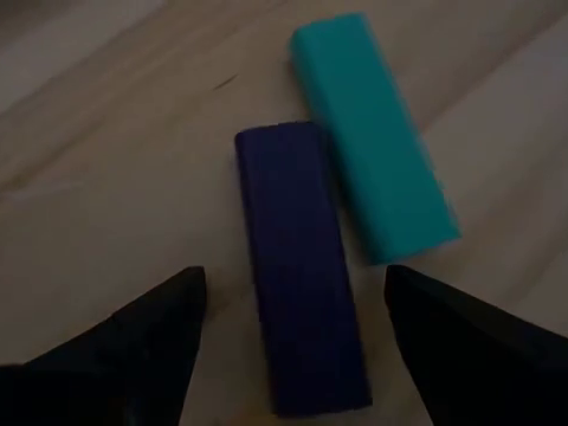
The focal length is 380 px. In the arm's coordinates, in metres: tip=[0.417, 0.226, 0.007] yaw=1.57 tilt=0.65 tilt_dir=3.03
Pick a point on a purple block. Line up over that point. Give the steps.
Purple block: pixel (301, 268)
Where the gripper would land: (297, 283)
Error right in the picture ≈ -0.001 m
Error up in the picture ≈ 0.002 m
Picture right, in the arm's axes = (cos(yaw), sin(yaw)) = (cos(1.57), sin(1.57)) = (0.001, 1.000)
Picture up, in the arm's axes = (-sin(yaw), cos(yaw)) = (-1.000, 0.001)
Move = error right × picture right + error up × picture up = -0.001 × (0.001, 1.000) + 0.002 × (-1.000, 0.001) = (-0.002, -0.001) m
Target = tip + move = (0.417, 0.226) + (-0.002, -0.001) = (0.415, 0.225) m
Length of the move = √((-0.002)² + (-0.001)²) = 0.002 m
Lined up before moving (within 0.02 m)? 0.002 < 0.02, so yes
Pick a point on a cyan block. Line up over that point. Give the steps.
Cyan block: pixel (372, 136)
Where the gripper would land: (297, 283)
Error right in the picture ≈ 0.019 m
Error up in the picture ≈ 0.038 m
Picture right, in the arm's axes = (cos(yaw), sin(yaw)) = (cos(1.57), sin(1.57)) = (0.001, 1.000)
Picture up, in the arm's axes = (-sin(yaw), cos(yaw)) = (-1.000, 0.001)
Move = error right × picture right + error up × picture up = 0.019 × (0.001, 1.000) + 0.038 × (-1.000, 0.001) = (-0.038, 0.019) m
Target = tip + move = (0.417, 0.226) + (-0.038, 0.019) = (0.379, 0.245) m
Length of the move = √((-0.038)² + 0.019²) = 0.042 m
Lined up before moving (within 0.02 m)? 0.042 ≥ 0.02, so no
